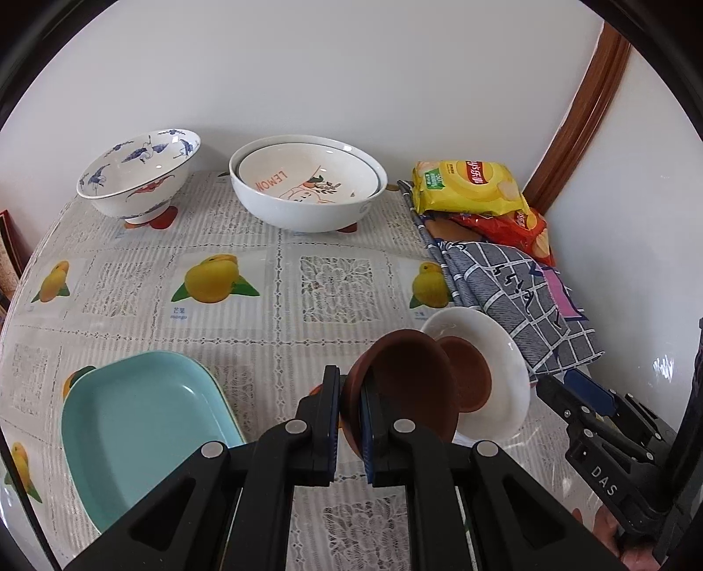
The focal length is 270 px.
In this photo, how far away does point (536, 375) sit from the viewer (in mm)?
257

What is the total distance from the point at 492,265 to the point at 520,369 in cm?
15.2

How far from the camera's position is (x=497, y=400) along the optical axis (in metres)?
0.211

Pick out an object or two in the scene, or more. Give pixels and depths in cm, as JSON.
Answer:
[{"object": "turquoise rectangular dish", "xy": [141, 422], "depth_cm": 15.3}, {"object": "blue-patterned bowl", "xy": [136, 171], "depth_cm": 27.9}, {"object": "small brown dish", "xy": [404, 387], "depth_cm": 13.7}]

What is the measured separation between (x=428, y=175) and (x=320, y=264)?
0.745ft

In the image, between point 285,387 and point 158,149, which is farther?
point 158,149

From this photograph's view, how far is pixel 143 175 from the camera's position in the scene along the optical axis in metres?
0.287

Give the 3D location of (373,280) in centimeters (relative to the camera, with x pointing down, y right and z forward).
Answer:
(-2.8, 2.9, 29.8)

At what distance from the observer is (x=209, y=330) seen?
222mm

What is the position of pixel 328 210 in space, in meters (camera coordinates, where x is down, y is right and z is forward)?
(-0.095, -0.018, 0.258)

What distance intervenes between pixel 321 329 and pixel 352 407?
15.6cm

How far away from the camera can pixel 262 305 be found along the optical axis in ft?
0.823

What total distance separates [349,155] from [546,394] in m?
0.377

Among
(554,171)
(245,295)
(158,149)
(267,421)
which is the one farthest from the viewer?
(554,171)

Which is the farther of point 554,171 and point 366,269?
point 554,171

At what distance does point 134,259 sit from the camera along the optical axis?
23.9 centimetres

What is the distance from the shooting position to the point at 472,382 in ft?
0.703

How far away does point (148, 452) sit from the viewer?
144 mm
